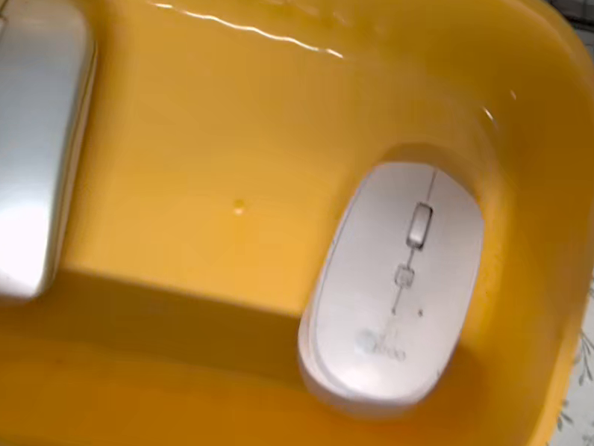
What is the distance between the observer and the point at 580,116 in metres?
0.151

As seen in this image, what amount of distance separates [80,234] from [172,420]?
0.080 m

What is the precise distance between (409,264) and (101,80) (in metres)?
0.137

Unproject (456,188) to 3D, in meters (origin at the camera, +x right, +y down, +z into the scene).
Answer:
(0.065, -0.013, 0.197)

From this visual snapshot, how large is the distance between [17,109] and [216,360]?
0.109 metres

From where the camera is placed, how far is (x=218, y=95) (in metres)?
0.222

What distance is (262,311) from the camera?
0.734 feet

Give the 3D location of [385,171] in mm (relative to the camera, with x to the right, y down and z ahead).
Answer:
(37, -20, 203)

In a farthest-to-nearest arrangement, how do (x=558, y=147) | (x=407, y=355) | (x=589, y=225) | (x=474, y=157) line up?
(x=474, y=157)
(x=407, y=355)
(x=558, y=147)
(x=589, y=225)

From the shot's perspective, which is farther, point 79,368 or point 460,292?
point 79,368

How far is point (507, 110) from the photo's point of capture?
0.196 metres

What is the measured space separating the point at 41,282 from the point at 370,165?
0.129 metres

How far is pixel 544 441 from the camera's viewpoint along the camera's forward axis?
0.479 feet

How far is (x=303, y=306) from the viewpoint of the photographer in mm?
222

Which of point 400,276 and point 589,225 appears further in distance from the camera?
point 400,276

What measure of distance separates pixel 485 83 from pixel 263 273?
0.118 meters

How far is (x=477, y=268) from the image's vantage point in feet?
0.634

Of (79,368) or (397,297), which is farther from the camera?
(79,368)

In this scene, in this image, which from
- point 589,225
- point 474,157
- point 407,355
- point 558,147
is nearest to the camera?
point 589,225

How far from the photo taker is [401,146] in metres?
0.214

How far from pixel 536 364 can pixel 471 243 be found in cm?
5.3

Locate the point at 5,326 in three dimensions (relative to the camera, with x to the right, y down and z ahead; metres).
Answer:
(-0.107, 0.038, 0.229)

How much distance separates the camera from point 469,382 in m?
0.200
